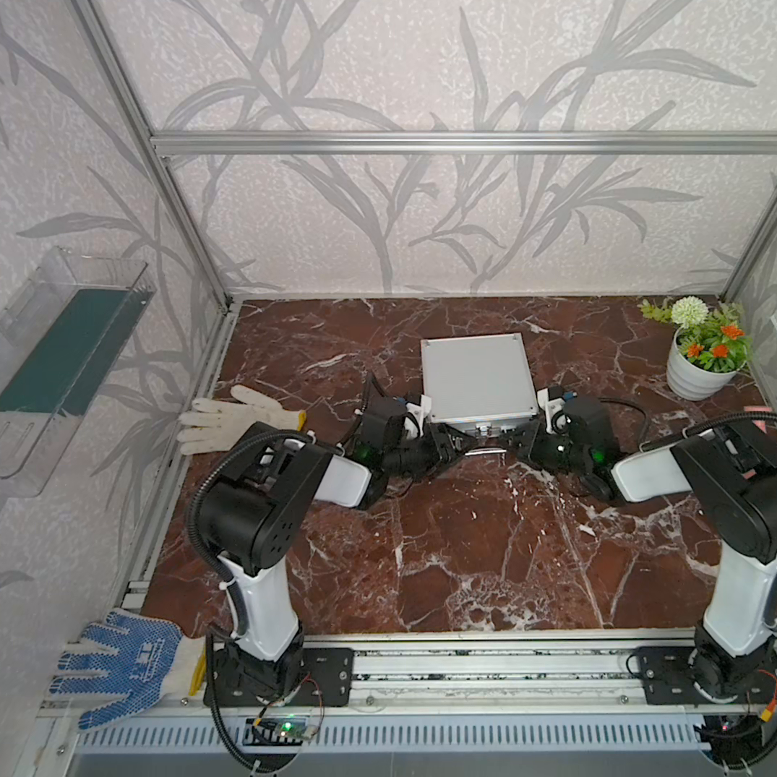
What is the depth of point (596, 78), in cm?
90.1
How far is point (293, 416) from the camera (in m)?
1.019
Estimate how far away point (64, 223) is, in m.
0.788
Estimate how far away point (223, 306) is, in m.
1.249
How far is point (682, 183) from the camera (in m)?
1.059
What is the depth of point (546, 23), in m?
0.836
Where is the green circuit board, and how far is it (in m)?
(296, 728), 0.712 m
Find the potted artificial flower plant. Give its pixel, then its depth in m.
(710, 347), 0.942 m
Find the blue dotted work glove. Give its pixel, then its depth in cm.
(134, 660), 76.5 cm
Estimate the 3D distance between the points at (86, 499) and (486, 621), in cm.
64.4
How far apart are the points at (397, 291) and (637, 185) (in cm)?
57.4
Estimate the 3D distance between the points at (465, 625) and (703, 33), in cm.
99.4
